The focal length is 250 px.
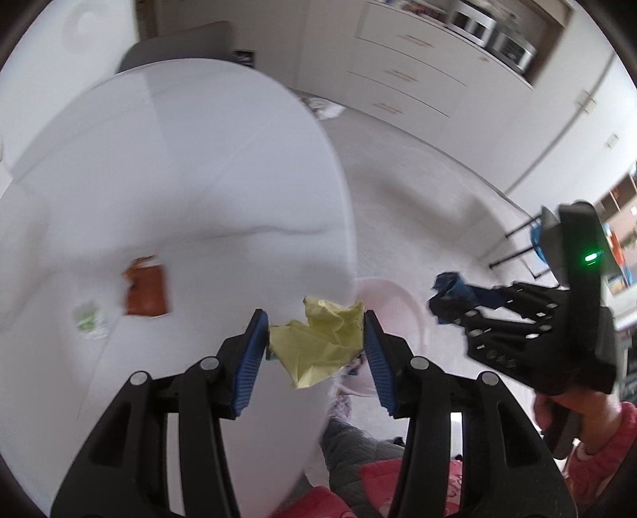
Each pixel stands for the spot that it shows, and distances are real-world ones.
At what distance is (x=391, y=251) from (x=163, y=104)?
1.088 m

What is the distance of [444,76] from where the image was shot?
106.4cm

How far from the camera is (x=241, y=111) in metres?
0.347

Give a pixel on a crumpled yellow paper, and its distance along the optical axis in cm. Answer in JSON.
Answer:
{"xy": [319, 343], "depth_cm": 10.9}

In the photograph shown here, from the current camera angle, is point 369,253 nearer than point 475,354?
No

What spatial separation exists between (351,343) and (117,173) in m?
0.395

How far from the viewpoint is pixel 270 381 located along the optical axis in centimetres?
20.0

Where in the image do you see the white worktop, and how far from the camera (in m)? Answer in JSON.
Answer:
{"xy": [179, 191], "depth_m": 0.266}

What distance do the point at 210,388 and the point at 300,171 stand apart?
28.5cm

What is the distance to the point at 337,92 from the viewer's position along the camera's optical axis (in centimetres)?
151.3

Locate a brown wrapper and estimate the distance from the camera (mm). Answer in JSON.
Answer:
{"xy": [145, 287], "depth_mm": 205}

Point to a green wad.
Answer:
(88,321)

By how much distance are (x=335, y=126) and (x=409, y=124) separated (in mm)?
561

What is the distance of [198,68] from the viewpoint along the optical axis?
0.421m

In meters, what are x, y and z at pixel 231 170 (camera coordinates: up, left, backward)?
(0.117, 0.108, -0.289)

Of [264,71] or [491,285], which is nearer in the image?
[491,285]

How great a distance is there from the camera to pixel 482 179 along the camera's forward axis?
1578mm

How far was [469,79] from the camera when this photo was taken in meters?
0.980

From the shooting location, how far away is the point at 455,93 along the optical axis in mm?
1124

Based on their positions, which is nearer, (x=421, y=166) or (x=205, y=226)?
(x=205, y=226)

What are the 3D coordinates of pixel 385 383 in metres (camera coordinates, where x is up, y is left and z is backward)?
(-0.043, -0.025, -0.076)
